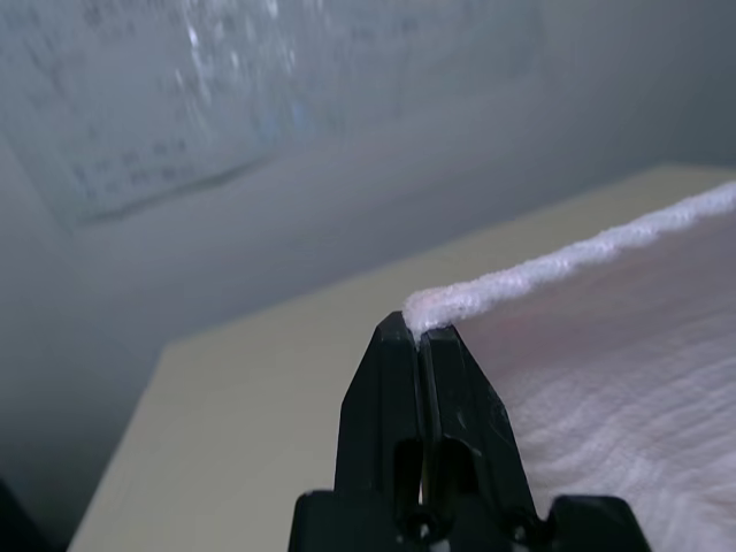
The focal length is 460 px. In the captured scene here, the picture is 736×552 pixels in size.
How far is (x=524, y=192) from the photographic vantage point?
134.2 centimetres

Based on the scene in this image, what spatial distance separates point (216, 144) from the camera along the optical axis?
3.624ft

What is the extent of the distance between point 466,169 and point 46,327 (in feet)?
3.90

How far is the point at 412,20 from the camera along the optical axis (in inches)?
43.81

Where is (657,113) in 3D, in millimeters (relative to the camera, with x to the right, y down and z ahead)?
(857, -512, 1337)

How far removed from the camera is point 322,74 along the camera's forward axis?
1.11 metres

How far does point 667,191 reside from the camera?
94.4cm

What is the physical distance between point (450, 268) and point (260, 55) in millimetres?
680

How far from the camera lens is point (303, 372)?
690 millimetres

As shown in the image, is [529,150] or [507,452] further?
[529,150]

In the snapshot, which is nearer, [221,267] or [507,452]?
[507,452]

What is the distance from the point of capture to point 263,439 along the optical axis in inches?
22.22

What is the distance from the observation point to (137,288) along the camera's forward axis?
1174 millimetres

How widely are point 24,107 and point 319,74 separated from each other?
0.66 m

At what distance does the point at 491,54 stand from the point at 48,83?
41.54 inches

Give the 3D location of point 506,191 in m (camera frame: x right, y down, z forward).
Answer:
(0.402, -0.272, 1.327)
